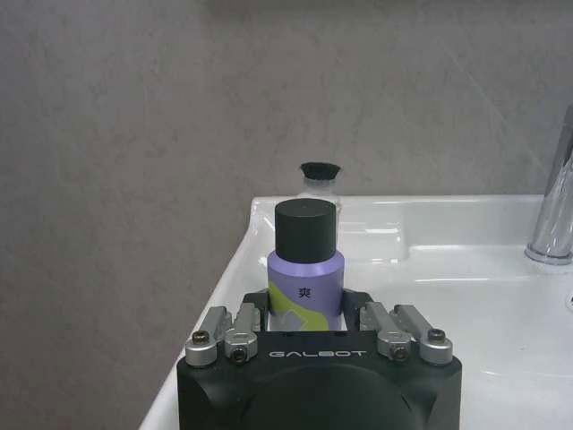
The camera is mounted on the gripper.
Query: Tell me the distance between point (461,279) and the black cap at (305,231). Give it in centimetres. Round it.
Result: 31 centimeters.
Query: Which one is farther, camera-wise: point (361,47) or the black cap at (305,231)?
Result: Point (361,47).
Query: Okay, point (361,120) versus point (21,415): which one's closer to the camera?
Result: Point (361,120).
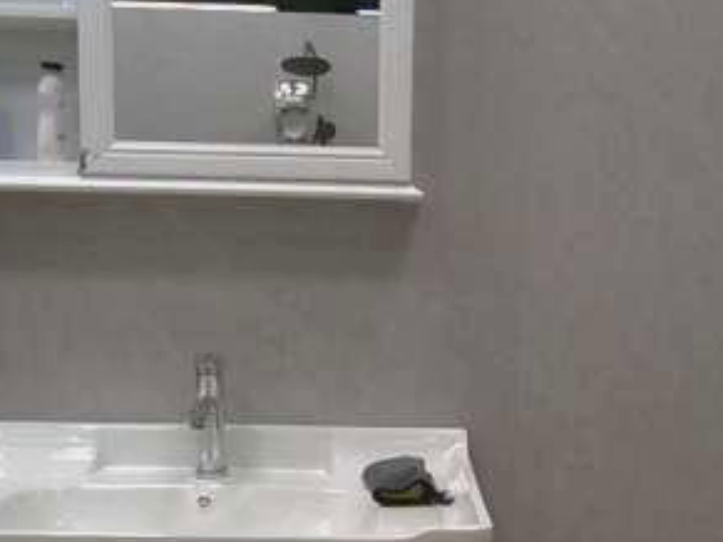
Query: Tell me the distance between point (269,441) and the towel at (398,483). Give it in centimetres. Round it.
Result: 29 centimeters.
Query: Which one is farther, camera-wise: the towel at (398,483) or point (585,376)?
Result: Point (585,376).
